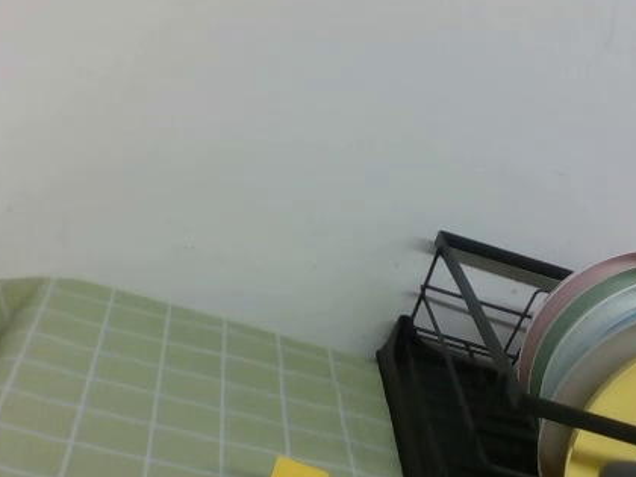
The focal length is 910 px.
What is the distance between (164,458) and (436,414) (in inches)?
9.32

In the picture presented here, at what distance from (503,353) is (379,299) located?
0.246 metres

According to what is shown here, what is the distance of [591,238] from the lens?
2.702ft

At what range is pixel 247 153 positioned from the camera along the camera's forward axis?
2.517ft

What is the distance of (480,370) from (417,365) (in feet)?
0.237

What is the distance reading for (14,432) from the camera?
22.03 inches

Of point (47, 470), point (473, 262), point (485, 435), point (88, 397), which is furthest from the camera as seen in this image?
point (473, 262)

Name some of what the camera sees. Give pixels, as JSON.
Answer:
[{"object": "rack", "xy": [453, 423]}]

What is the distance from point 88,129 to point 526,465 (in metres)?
0.437

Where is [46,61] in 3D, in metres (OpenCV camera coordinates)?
(-0.213, -0.138, 0.729)

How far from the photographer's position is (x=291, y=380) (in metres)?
0.736

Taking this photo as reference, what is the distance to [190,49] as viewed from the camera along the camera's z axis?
73.3 cm

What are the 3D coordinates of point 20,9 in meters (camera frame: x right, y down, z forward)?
(-0.227, -0.174, 0.713)

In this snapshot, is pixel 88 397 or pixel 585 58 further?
pixel 585 58

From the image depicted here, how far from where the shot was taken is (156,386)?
2.174 feet

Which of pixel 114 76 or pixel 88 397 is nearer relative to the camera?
pixel 88 397

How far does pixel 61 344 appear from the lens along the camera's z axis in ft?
2.219

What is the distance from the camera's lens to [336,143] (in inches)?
30.31
